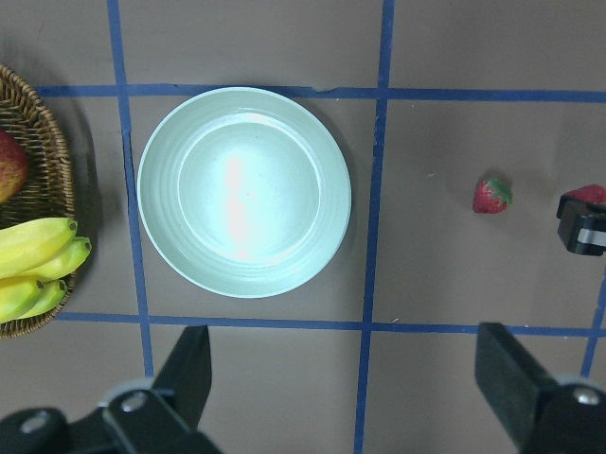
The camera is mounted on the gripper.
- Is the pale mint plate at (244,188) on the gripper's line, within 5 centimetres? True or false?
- false
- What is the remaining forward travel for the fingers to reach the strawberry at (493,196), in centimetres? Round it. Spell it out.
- twenty-five centimetres
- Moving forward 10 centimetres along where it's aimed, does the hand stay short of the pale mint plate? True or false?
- true
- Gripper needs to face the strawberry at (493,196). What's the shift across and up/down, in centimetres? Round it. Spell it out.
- right by fifteen centimetres; up by two centimetres
